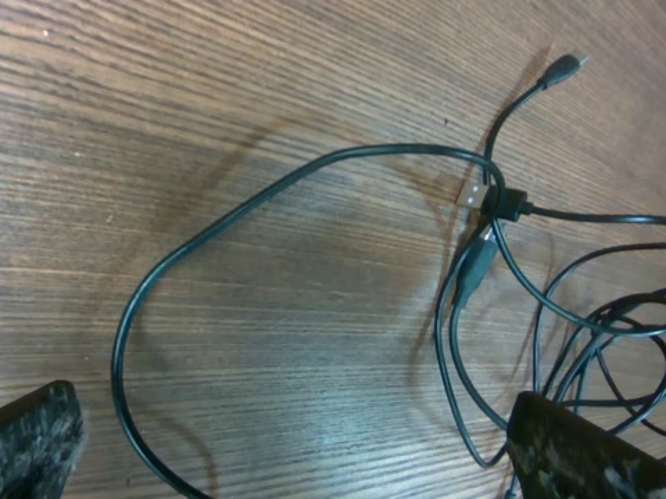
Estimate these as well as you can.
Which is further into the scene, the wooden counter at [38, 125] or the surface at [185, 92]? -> the surface at [185, 92]
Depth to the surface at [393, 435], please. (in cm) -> about 23.3 cm
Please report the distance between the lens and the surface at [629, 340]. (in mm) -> about 381 mm
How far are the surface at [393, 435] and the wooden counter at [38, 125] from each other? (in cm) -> about 20.6 cm
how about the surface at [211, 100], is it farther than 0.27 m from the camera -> no
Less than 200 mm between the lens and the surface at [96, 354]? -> yes
